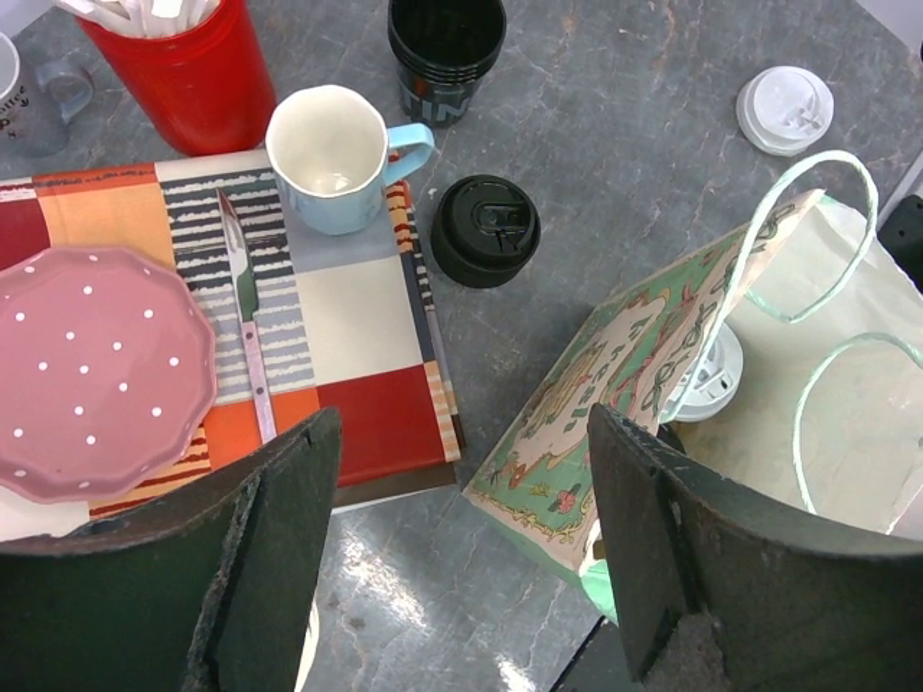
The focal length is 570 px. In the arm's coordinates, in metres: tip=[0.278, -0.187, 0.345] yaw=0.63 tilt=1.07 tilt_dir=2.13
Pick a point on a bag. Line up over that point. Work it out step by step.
Bag: at (822, 284)
Spot straight below the gripper: (420, 443)
Offset right in the image: about 0.207 m
Offset up in the image: about 0.079 m
Image right, in the arm's axes = (cos(yaw), sin(yaw)) = (cos(0.63), sin(0.63)) = (0.808, 0.589)
Image up, in the arm's axes = (-sin(yaw), cos(yaw)) = (-0.589, 0.808)
Move = offset right * image right + offset up * image up = 0.207 * (0.808, 0.589) + 0.079 * (-0.589, 0.808) = (0.121, 0.186) m
Goal = tip + move = (0.278, -0.187) + (0.121, 0.186) = (0.399, -0.001) m
Length of the move = sqrt(0.121^2 + 0.186^2) = 0.222 m
Lined up already (within 0.02 m)? 0.222 >= 0.02, so no
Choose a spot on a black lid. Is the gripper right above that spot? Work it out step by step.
Black lid: at (485, 237)
Spot straight below the gripper: (420, 443)
Offset right in the image: about 0.049 m
Offset up in the image: about 0.164 m
Image right, in the arm's axes = (cos(yaw), sin(yaw)) = (cos(0.63), sin(0.63)) = (0.808, 0.589)
Image up, in the arm's axes = (-sin(yaw), cos(yaw)) = (-0.589, 0.808)
Move = offset right * image right + offset up * image up = 0.049 * (0.808, 0.589) + 0.164 * (-0.589, 0.808) = (-0.057, 0.161) m
Goal = tip + move = (0.278, -0.187) + (-0.057, 0.161) = (0.221, -0.026) m
Length of the move = sqrt((-0.057)^2 + 0.161^2) = 0.171 m
Lined up (within 0.02 m)? 0.171 >= 0.02, so no
